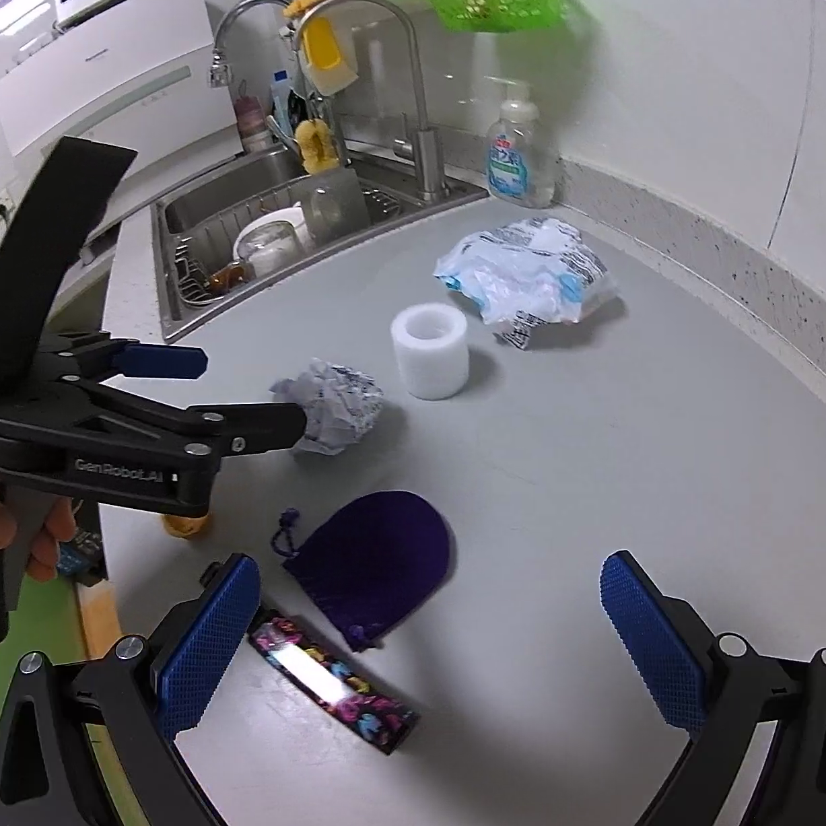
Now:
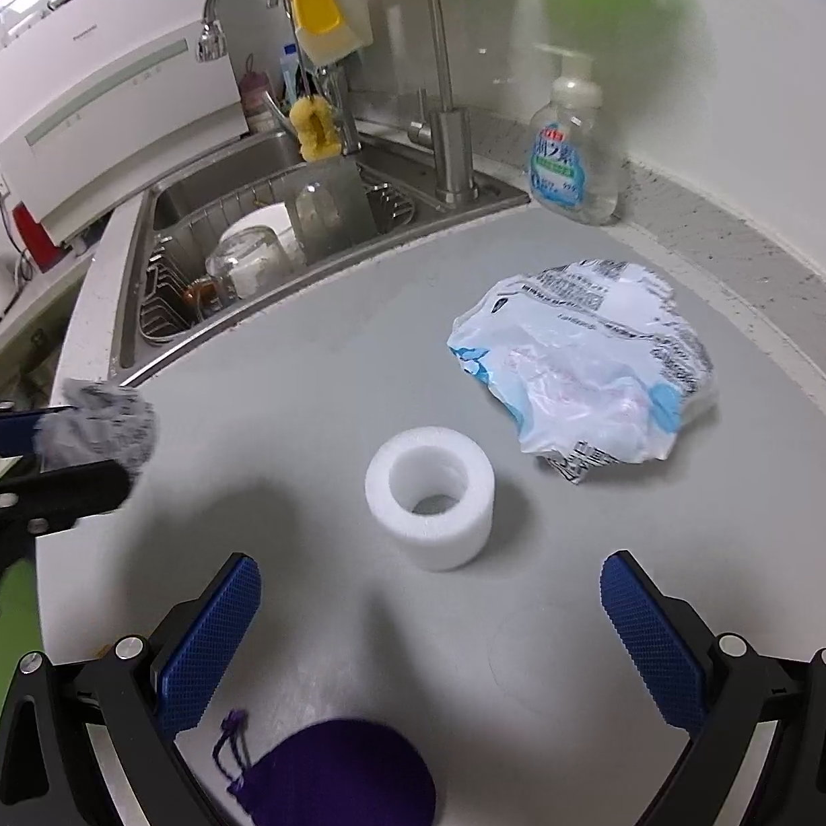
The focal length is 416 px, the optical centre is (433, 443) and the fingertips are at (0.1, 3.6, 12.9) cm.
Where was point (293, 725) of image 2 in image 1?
[337, 508]
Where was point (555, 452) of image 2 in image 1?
[506, 321]
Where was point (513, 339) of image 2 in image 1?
[475, 264]
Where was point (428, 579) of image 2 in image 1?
[429, 404]
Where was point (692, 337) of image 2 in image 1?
[589, 253]
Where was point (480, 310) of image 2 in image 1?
[454, 253]
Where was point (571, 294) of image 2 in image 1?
[511, 238]
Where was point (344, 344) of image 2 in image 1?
[357, 289]
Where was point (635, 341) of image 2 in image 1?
[551, 256]
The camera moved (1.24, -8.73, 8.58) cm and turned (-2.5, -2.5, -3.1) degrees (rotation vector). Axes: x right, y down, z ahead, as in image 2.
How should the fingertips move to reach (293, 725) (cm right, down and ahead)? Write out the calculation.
In image 1: (337, 508)
Lens distortion: too large to triangulate
Depth by eye ≈ 12.9 cm
Right of the camera ≈ -5.5 cm
Down from the camera ≈ 11.1 cm
Offset = (right, down, depth) - fingertips = (-5.5, 11.1, 12.9) - (0.1, 3.6, 12.9) = (-5.6, 7.5, 0.0) cm
Between the fingers? no
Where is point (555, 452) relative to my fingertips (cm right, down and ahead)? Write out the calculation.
In image 1: (506, 321)
Lens distortion: small
Corrected for the turn = (506, 321) rotated by (2.5, 2.5, 3.1) degrees = (533, 305)
Disparity in y = 305 - 452 = -147 px
Pixels from centre = 305 - 443 = -138 px
Depth = (focal length * move down - pixels from centre * move ahead) / disparity = (416 * (-8.73) - (-138) * 8.58) / (-147) = (-3631.68 - (-1184.04)) / (-147) = -2447.64 / (-147) = 16.7 cm
Right of the camera ≈ 5.1 cm
Down from the camera ≈ 0.4 cm
Offset = (right, down, depth) - fingertips = (5.1, 0.4, 16.7) - (0.1, 3.6, 12.9) = (5.0, -3.2, 3.8) cm
Between the fingers? no
